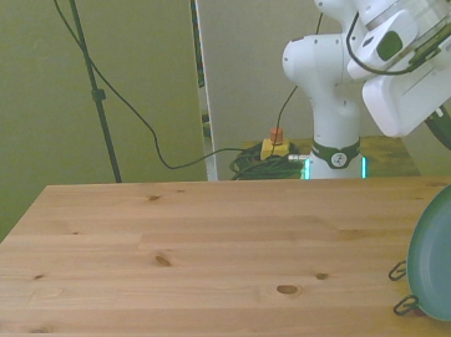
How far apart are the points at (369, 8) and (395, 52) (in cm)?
5.9
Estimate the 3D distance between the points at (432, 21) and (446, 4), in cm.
3.2
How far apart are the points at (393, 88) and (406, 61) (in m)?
0.032
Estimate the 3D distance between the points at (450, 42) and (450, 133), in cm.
10.3
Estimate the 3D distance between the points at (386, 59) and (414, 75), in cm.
4.8
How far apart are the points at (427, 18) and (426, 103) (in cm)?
9.1
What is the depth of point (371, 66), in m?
0.524
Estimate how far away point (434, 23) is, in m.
0.523
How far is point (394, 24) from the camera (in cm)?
52.2
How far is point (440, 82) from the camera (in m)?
0.559
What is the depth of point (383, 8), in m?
0.525
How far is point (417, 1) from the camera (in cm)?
51.6
